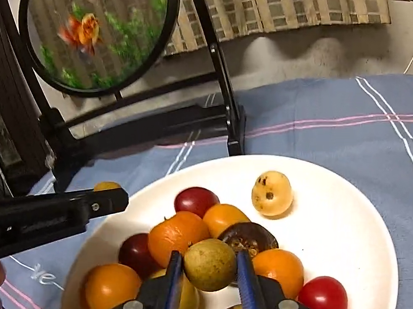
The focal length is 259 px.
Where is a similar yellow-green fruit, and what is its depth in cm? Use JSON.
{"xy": [210, 264], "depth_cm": 11.3}
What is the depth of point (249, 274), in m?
0.098
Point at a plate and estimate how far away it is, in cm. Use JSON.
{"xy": [346, 221], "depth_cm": 18.0}
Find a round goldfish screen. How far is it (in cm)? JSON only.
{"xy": [100, 16], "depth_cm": 29.2}
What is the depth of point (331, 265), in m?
0.169
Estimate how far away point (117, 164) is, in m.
0.425
